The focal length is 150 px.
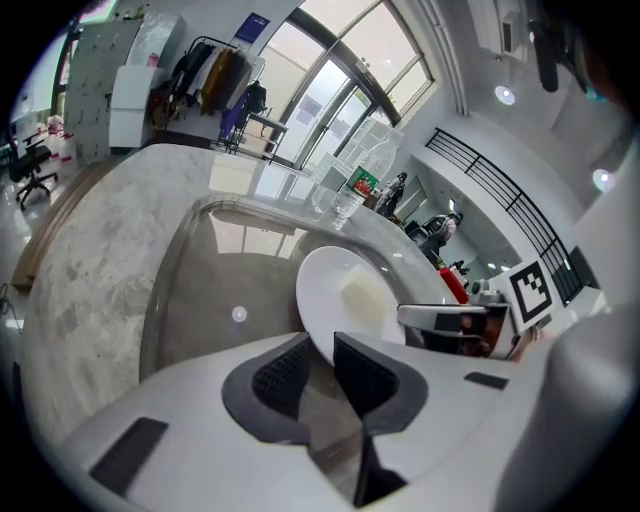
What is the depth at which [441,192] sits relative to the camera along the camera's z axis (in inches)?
169.29

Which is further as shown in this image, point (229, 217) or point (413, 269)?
point (413, 269)

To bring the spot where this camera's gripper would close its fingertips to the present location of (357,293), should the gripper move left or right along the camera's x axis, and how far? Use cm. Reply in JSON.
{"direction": "right", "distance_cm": 3.7}

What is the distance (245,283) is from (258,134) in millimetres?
3041

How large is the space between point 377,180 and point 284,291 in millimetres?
322

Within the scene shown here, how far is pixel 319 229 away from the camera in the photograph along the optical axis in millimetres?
244

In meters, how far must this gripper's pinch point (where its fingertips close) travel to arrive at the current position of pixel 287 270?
0.069

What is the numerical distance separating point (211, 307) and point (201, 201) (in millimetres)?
121

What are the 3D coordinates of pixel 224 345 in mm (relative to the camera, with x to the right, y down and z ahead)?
(-62, 57, 77)

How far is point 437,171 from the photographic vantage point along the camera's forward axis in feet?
10.624

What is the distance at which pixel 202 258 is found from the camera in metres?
0.102

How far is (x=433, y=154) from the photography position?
324.0cm

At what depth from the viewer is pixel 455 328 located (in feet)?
0.391

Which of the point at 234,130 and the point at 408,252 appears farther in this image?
the point at 234,130

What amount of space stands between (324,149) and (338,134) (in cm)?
47.4

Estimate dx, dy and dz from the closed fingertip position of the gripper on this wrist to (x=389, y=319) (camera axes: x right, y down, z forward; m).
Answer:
(0.080, 0.030, 0.067)

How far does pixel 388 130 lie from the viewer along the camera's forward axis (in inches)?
85.99

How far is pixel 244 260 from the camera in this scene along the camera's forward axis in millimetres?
127

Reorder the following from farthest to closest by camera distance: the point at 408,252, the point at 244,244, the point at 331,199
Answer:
the point at 408,252 > the point at 331,199 > the point at 244,244

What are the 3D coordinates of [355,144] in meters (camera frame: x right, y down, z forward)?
(0.693, -2.289, 2.663)

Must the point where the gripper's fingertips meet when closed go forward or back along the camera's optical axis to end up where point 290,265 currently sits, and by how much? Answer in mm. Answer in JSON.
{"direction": "forward", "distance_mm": 45}

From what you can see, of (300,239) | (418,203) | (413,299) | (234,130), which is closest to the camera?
(300,239)

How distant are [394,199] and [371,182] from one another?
3.875m

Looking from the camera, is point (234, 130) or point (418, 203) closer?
point (234, 130)

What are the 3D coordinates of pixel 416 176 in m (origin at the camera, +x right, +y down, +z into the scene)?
(3.385, -2.823, 4.518)

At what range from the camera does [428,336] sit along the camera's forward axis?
139 millimetres

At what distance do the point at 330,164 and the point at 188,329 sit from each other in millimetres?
3181
